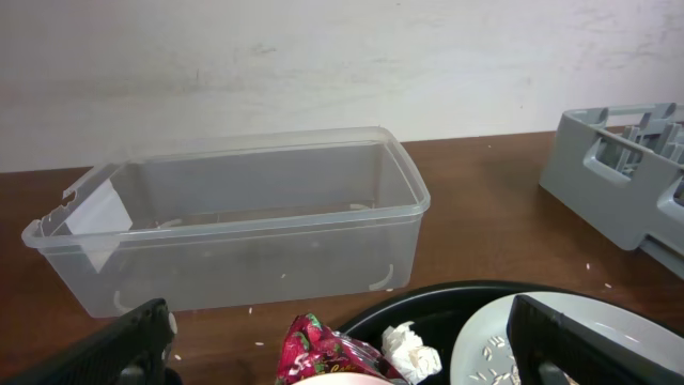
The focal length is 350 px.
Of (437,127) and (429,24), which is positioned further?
(437,127)

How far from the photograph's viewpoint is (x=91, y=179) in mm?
338

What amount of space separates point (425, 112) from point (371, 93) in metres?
0.107

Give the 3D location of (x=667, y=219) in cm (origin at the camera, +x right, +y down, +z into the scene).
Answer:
(30.4, 2.5, 32.2)

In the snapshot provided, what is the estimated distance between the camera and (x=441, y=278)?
13.36 inches

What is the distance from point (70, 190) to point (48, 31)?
1.130ft

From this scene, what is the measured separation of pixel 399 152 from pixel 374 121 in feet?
0.924

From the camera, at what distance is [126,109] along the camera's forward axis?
56.5 cm

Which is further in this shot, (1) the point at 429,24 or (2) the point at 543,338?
(1) the point at 429,24

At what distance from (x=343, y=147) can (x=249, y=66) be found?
25.1 centimetres

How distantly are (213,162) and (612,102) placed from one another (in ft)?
2.359

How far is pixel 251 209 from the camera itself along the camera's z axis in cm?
45.2

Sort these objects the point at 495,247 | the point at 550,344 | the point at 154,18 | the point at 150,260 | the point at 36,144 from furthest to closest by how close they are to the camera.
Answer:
1. the point at 36,144
2. the point at 154,18
3. the point at 495,247
4. the point at 150,260
5. the point at 550,344

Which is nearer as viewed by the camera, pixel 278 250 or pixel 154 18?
pixel 278 250

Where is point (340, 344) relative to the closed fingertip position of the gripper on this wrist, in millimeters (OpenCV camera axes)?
(-1, 58, 113)

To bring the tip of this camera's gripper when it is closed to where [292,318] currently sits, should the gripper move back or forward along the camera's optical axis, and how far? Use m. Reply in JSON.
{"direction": "forward", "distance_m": 0.210}

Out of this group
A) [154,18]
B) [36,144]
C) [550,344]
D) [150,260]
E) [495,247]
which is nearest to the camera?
[550,344]

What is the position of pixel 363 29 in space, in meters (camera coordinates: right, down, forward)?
(0.033, -0.257, 0.543)

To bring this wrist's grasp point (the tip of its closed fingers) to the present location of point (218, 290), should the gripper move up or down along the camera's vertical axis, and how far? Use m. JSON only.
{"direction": "down", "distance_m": 0.051}

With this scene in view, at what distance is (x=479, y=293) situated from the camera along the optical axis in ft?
0.991

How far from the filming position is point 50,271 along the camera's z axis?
1.215 feet

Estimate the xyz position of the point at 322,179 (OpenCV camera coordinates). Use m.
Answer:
(-0.026, -0.017, 0.437)

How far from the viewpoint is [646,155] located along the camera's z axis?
33.7 centimetres

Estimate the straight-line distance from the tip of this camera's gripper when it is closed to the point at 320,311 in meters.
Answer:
0.228

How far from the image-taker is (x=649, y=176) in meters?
0.336

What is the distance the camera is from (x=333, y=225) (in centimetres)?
25.9

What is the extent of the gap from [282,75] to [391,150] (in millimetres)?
284
